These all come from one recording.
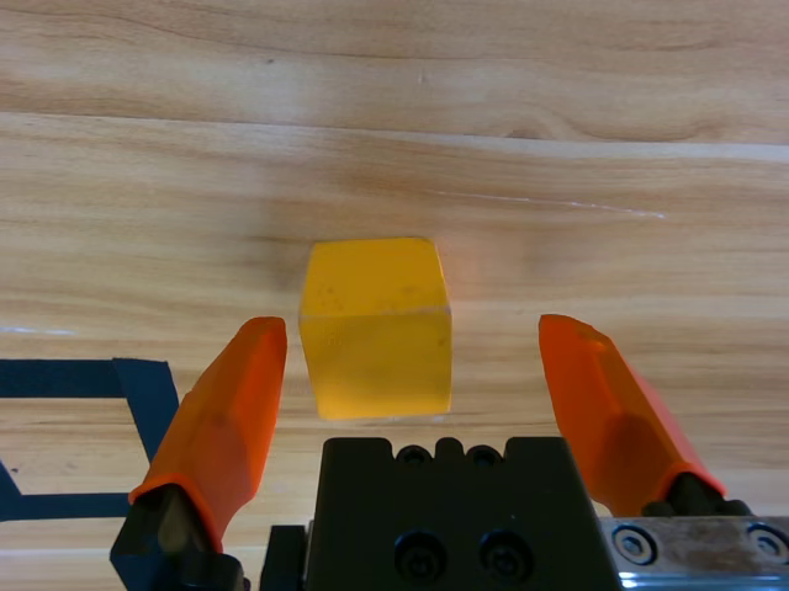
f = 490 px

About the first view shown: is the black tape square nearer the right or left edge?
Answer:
left
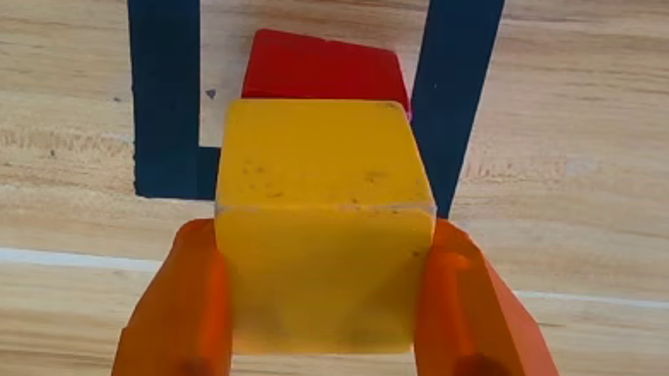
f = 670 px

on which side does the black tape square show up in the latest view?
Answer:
left
